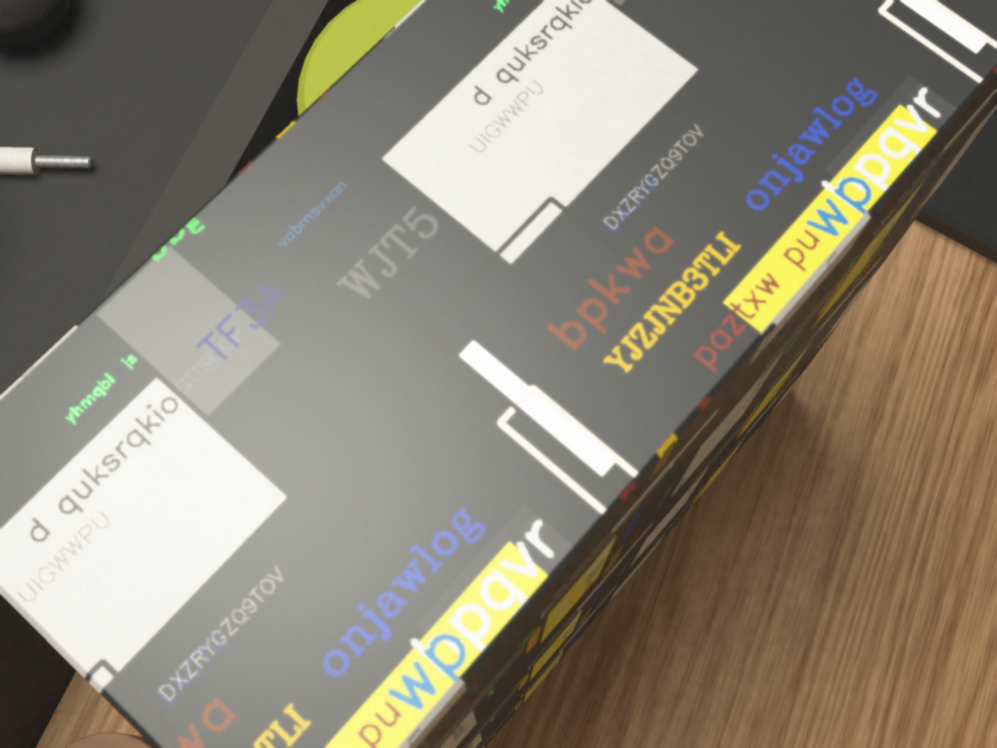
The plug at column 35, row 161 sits 396 millimetres from the camera.
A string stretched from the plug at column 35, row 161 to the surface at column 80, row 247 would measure 32 millimetres.
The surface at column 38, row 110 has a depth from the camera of 408 millimetres.
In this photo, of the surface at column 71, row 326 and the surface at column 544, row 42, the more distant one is the surface at column 71, row 326.
